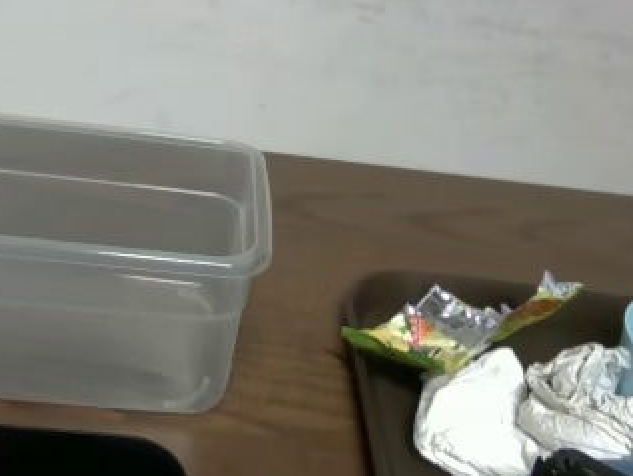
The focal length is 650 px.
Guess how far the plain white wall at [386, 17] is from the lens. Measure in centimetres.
56.7

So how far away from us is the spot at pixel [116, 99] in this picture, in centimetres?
57.8

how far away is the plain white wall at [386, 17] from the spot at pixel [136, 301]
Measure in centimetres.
39.1

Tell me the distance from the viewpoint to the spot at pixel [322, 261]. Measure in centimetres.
46.9

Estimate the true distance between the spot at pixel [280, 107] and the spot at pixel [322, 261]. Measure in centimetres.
19.2

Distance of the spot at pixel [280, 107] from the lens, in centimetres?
59.9

